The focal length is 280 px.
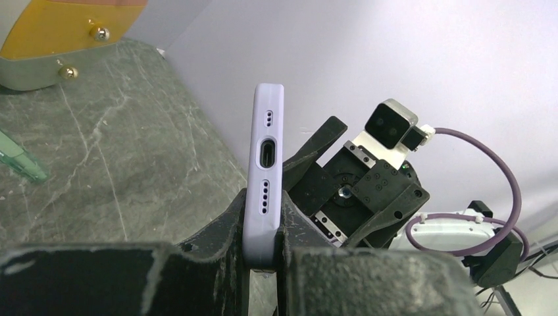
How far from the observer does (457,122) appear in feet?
2.317

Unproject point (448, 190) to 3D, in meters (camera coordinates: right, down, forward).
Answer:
(0.452, 0.082, 0.749)

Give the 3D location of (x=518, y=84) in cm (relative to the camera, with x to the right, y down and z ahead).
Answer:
(56.8, -17.7, 66.3)

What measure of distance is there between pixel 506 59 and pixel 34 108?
928 mm

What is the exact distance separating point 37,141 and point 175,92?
16.15 inches

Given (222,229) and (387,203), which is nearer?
(222,229)

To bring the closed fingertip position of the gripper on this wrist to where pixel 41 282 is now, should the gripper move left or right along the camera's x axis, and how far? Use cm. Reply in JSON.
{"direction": "left", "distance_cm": 2.0}

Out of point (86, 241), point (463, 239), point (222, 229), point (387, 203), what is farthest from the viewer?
point (463, 239)

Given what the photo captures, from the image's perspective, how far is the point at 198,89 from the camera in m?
0.860

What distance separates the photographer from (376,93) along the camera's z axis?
28.91 inches

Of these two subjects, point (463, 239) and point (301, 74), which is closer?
point (463, 239)

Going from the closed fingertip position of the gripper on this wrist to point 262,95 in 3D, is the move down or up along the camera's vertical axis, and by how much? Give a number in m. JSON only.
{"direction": "up", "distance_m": 0.044}

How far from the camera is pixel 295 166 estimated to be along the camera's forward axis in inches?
10.30

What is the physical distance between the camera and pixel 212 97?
2.795 feet

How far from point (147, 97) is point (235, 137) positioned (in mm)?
286

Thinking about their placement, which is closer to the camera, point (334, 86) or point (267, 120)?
point (267, 120)

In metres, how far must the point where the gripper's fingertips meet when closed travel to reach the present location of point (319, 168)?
0.161

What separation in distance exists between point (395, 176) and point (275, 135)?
8.51 inches

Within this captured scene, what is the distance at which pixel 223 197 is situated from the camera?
63.3 centimetres

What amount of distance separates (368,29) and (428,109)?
252mm

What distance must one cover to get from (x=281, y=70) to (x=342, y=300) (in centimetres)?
79.9

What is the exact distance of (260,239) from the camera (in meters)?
0.094

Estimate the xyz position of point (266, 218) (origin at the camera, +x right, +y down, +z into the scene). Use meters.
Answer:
(-0.004, 0.020, 0.097)

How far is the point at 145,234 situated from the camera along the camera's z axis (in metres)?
0.410

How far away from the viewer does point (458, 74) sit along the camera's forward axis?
68.6cm

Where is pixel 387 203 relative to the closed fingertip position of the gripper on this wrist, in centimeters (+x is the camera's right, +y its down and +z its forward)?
(11.4, 2.6, 13.0)

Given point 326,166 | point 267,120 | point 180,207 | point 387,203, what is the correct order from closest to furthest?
point 267,120 → point 387,203 → point 326,166 → point 180,207
